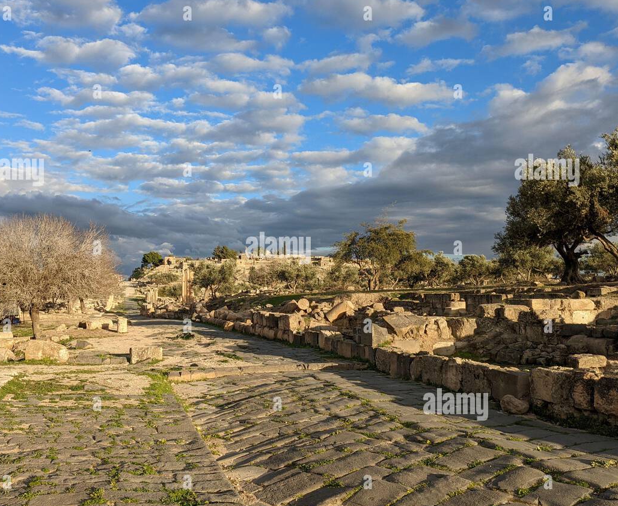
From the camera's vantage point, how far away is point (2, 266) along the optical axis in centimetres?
2142

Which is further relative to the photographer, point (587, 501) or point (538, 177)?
point (538, 177)

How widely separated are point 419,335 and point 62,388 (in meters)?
9.59

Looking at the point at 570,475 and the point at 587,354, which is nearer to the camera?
the point at 570,475

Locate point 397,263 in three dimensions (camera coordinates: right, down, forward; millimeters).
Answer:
(7906, 992, 46723)

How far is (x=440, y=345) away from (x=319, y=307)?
1207 cm

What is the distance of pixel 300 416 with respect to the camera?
8.80 meters

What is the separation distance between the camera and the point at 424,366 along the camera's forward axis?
11.2 m

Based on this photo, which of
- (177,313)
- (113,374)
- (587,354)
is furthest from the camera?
(177,313)

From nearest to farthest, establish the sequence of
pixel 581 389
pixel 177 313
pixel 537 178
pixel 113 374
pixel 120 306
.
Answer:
pixel 581 389
pixel 113 374
pixel 537 178
pixel 177 313
pixel 120 306

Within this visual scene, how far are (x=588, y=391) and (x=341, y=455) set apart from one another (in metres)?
3.69

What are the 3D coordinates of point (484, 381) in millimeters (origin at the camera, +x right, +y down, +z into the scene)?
(3152, 2315, 9304)

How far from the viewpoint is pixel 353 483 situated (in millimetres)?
5605

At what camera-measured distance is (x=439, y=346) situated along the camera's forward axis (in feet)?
48.2

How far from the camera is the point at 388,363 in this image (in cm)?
1278

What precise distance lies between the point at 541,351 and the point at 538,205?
61.2 ft

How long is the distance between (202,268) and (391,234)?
27322 mm

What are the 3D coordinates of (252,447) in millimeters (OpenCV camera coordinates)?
(-845, 2929, 7537)

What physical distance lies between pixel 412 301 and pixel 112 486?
907 inches

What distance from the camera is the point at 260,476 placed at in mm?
6260

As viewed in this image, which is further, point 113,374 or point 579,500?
point 113,374

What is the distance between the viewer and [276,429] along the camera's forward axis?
8.22 metres

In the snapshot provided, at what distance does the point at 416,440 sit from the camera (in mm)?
6902
